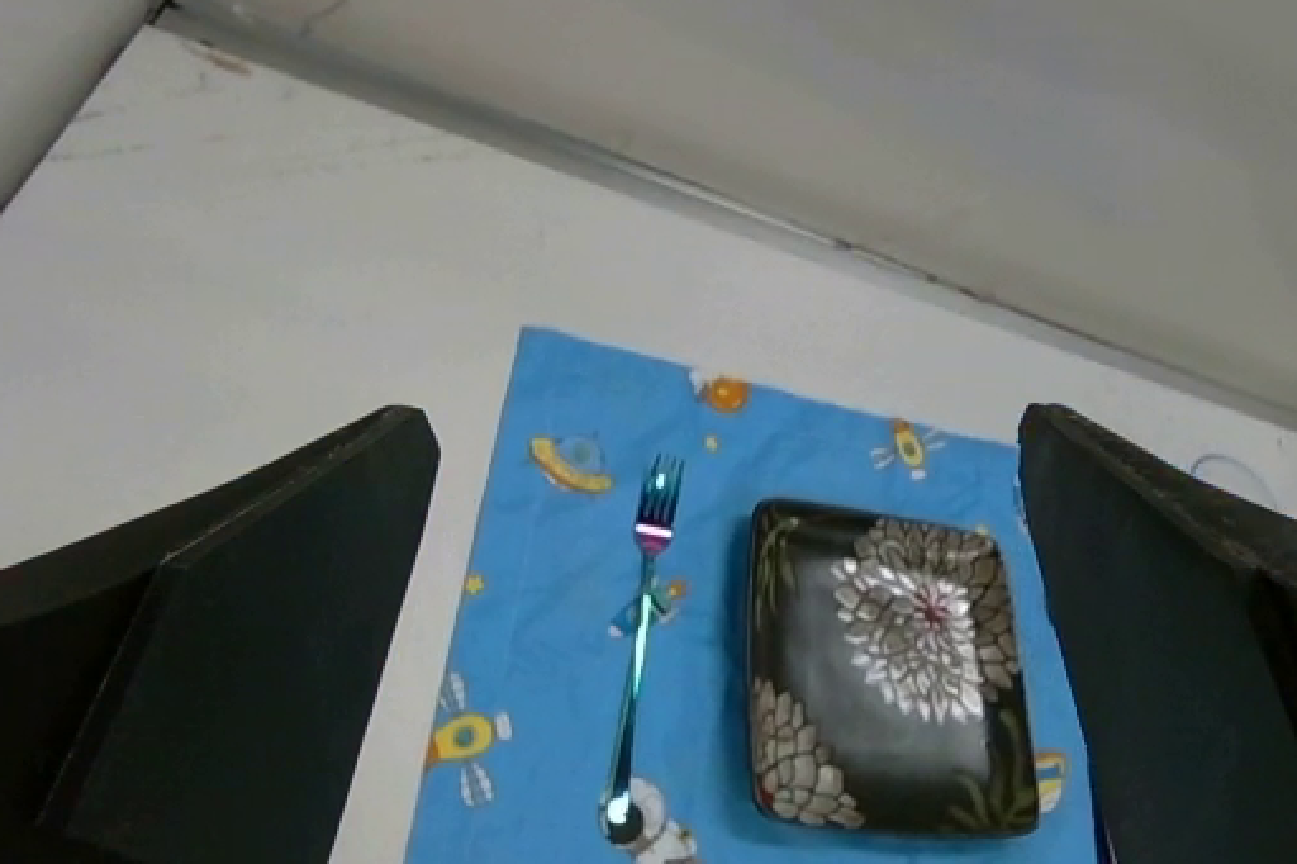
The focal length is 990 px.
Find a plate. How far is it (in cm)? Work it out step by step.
Pixel: (885, 687)
Edge pixels: (892, 518), (892, 832)
Size in pixels = 832 - 518 = 314 px
Real size ≈ 19.0 cm
Distance from the camera = focal length × real size / size in pixels = 990 × 19.0 / 314 = 59.9 cm
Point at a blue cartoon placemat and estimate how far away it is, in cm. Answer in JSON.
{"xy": [507, 822], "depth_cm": 49.8}
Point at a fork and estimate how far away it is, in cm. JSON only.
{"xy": [659, 492], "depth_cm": 63.0}
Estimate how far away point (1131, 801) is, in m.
0.107
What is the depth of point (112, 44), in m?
0.652
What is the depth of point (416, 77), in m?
0.730
